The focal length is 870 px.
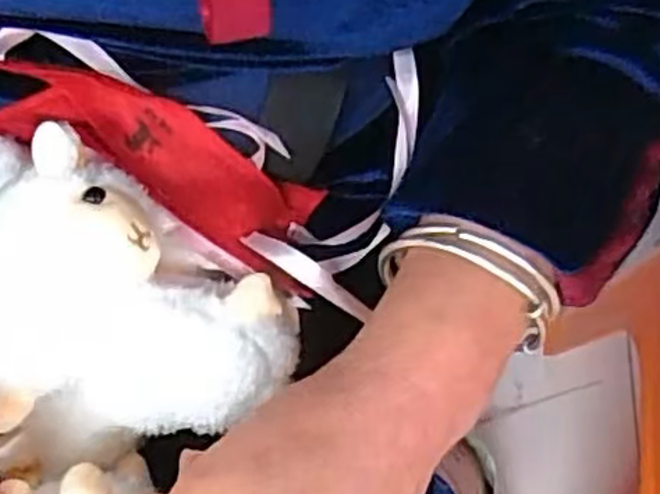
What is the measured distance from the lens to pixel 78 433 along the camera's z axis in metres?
0.34

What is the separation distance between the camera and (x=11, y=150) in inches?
13.60

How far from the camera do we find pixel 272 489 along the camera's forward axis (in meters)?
0.26

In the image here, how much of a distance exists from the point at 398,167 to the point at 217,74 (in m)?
0.09

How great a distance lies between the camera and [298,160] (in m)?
0.38

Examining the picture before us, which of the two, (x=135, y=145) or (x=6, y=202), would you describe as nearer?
(x=6, y=202)

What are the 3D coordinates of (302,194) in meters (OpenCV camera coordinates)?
(-0.012, -0.024, 0.397)

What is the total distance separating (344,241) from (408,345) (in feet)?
0.36

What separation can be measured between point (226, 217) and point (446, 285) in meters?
0.11

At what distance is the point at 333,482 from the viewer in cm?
26.2

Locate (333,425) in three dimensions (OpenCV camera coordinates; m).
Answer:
(0.001, 0.055, 0.273)

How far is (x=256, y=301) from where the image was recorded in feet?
1.10

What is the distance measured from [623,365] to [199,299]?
0.60 m

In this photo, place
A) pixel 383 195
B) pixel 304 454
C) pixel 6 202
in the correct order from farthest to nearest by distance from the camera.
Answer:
pixel 383 195 > pixel 6 202 > pixel 304 454

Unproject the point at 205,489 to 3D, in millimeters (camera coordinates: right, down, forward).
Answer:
(-39, 75, 274)

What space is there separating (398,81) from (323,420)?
0.18 m

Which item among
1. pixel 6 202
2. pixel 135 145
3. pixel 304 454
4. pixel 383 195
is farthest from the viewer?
pixel 383 195

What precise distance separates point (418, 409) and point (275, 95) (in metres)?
0.16

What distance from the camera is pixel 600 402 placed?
0.82m

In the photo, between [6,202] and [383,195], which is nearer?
[6,202]

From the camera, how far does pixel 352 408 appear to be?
0.902 feet

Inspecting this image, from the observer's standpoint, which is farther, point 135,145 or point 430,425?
point 135,145

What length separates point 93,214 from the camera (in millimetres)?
302
